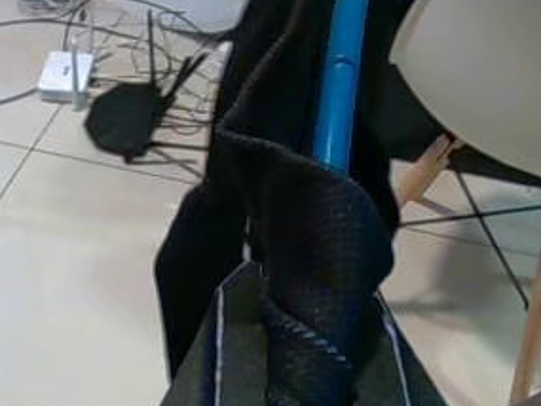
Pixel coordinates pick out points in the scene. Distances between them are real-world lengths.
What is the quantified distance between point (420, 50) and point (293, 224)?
89.3 centimetres

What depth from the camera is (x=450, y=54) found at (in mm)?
918

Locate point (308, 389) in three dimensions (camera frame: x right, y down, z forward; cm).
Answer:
(0.3, 1.7, 7.2)

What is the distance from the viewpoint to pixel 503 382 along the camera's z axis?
1.212m

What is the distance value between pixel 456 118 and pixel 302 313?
36.01 inches

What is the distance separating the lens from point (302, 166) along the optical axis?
0.271 feet

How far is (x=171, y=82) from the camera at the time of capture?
64.62 inches

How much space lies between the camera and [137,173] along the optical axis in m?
1.369

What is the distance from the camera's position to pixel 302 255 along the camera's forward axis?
0.079 meters

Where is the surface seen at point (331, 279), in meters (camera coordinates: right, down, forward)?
(0.006, 0.008, 0.078)

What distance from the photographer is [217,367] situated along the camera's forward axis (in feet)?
0.248

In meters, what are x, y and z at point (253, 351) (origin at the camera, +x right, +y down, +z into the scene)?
(-0.002, 0.015, 0.077)

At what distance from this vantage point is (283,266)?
80 millimetres

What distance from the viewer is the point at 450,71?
92.8 centimetres

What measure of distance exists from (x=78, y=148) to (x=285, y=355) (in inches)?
54.16
